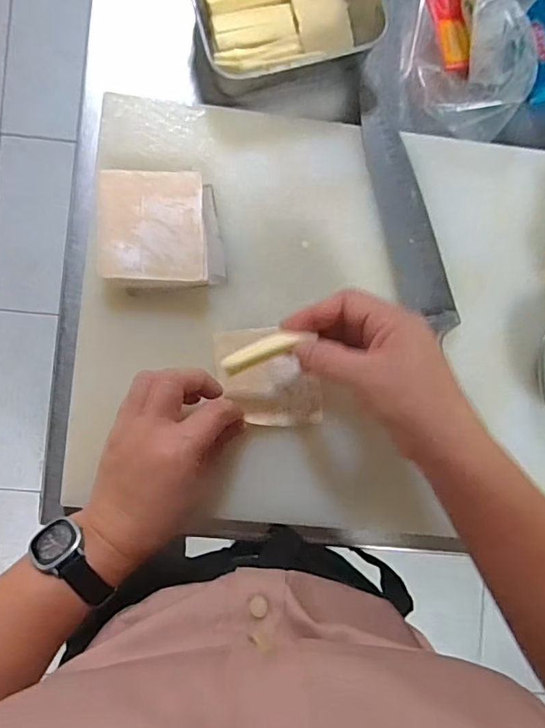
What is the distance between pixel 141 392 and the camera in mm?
350

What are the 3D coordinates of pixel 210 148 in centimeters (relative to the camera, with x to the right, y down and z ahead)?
(-4.8, -16.0, 42.8)

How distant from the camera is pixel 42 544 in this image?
334 millimetres

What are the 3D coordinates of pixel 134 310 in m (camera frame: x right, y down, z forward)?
(-0.104, -0.039, 0.410)

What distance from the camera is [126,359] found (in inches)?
16.09

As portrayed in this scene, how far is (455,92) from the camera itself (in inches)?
18.38

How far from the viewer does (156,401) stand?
34.5cm

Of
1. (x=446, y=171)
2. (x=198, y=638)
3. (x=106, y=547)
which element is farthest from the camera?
(x=446, y=171)

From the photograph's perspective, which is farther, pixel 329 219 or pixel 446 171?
pixel 446 171

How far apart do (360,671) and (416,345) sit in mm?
183

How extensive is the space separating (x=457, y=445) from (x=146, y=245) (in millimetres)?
245

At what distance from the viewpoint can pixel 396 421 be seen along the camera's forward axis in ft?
1.051

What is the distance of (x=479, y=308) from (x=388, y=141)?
14.7 cm

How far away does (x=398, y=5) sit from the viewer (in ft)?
1.597

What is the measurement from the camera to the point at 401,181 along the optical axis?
446mm

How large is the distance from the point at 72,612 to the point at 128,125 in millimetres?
347

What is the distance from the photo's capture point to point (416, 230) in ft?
1.448

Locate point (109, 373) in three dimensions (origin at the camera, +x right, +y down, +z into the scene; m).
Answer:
(-0.123, 0.007, 0.404)

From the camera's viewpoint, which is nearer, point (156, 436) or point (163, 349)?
point (156, 436)

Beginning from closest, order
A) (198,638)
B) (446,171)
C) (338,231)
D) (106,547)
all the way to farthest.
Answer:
1. (198,638)
2. (106,547)
3. (338,231)
4. (446,171)

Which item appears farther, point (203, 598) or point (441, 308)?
point (441, 308)

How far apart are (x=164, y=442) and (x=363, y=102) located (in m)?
0.307
